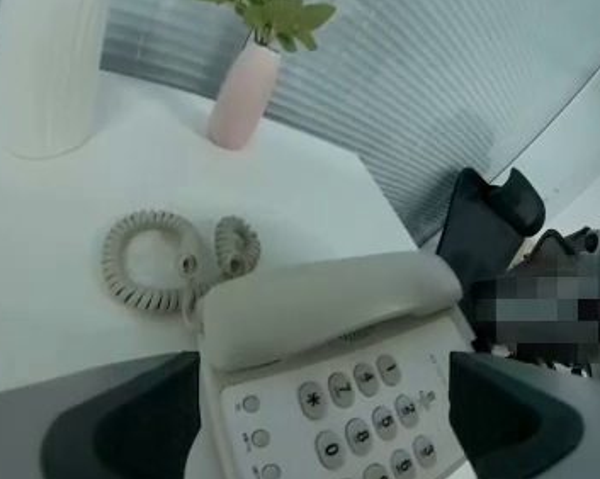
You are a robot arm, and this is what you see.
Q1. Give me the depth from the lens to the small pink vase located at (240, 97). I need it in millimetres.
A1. 257 mm

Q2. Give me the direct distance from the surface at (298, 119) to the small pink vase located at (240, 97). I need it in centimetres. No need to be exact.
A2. 25 cm

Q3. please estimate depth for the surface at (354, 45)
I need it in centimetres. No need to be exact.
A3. 38 cm

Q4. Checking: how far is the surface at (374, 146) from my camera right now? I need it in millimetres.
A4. 611 mm

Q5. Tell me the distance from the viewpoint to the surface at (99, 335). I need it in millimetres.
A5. 131 mm

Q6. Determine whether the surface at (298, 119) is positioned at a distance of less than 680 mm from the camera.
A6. yes

